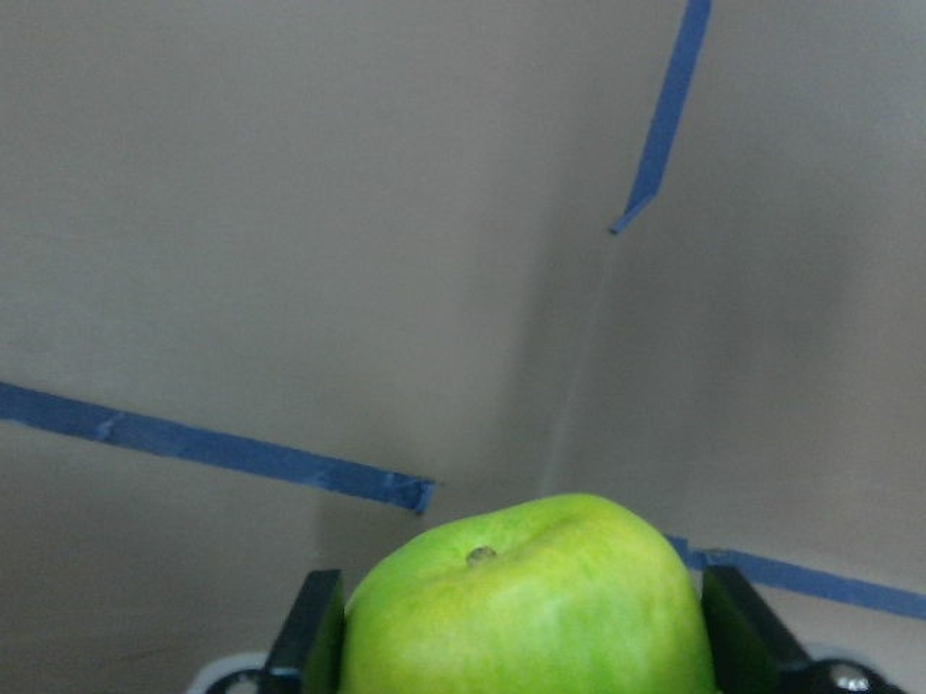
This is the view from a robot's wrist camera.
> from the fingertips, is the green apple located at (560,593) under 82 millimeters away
Yes.
